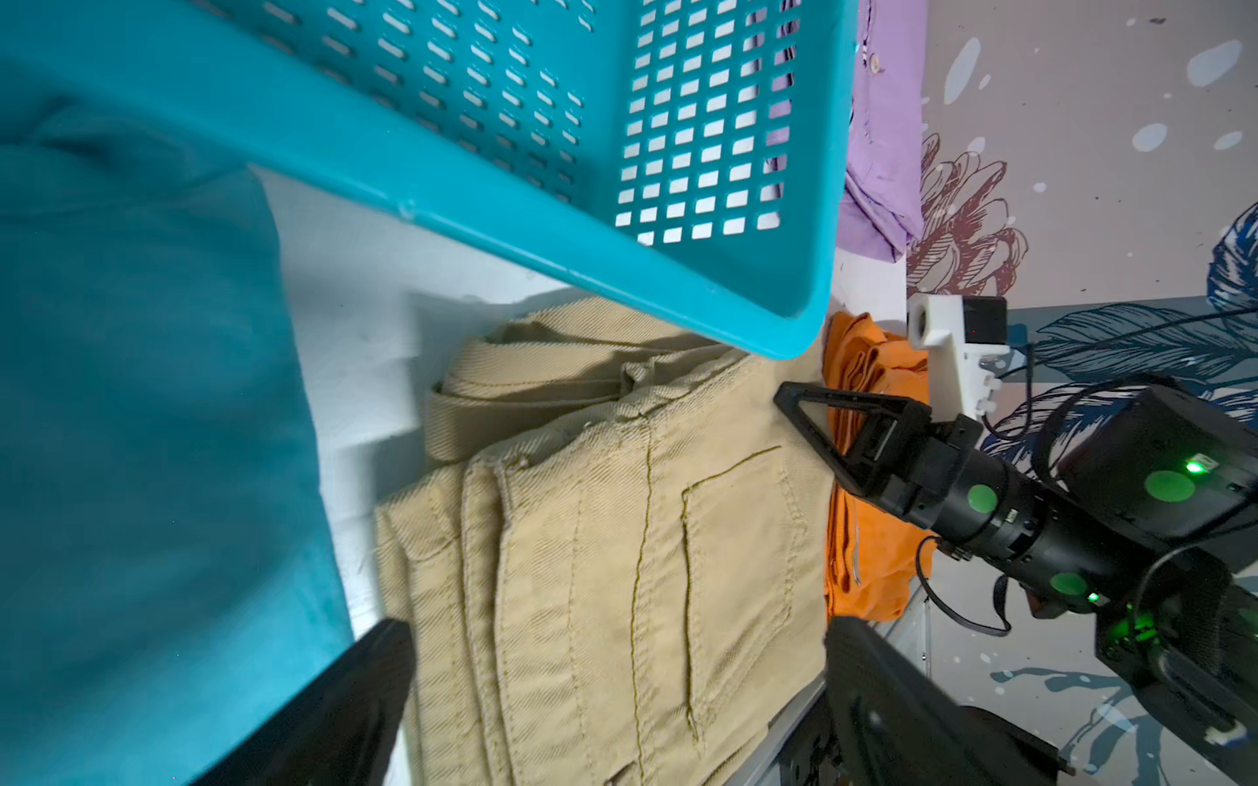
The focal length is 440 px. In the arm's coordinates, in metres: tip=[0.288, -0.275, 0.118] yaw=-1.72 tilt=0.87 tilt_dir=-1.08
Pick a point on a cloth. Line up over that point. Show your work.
Cloth: at (618, 542)
Spot straight below the gripper: (447, 530)
Offset right in the picture ≈ 0.073 m
Offset up in the picture ≈ -0.017 m
Picture right, in the arm's axes = (cos(yaw), sin(yaw)) = (cos(-1.72), sin(-1.72)) = (-0.149, -0.989)
Picture up, in the arm's axes = (-sin(yaw), cos(yaw)) = (0.989, -0.149)
Move = offset right × picture right + offset up × picture up = 0.073 × (-0.149, -0.989) + (-0.017) × (0.989, -0.149) = (-0.028, -0.070) m
Goal = tip + move = (0.288, -0.275) + (-0.028, -0.070) = (0.260, -0.345) m
Length of the move = √((-0.028)² + (-0.070)²) = 0.075 m
Lined up to begin with (within 0.02 m)? 0.075 ≥ 0.02, so no
